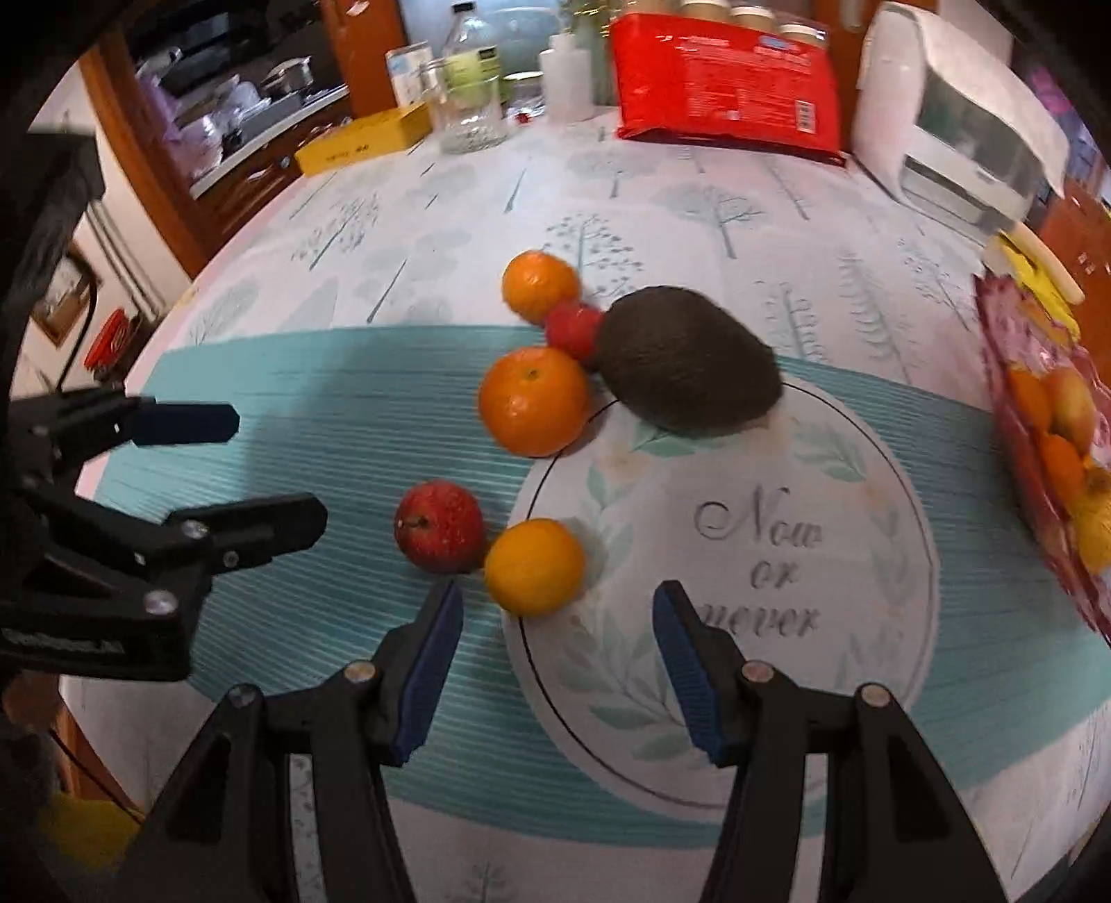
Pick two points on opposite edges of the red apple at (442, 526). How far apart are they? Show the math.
Physical span ≈ 3.4 cm
Edge pixels: (430, 572), (455, 483)
Apparent span = √((455 - 430)² + (572 - 483)²) = 92 px
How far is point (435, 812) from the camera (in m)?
0.120
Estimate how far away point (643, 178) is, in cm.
30.0
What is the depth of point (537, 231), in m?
0.264
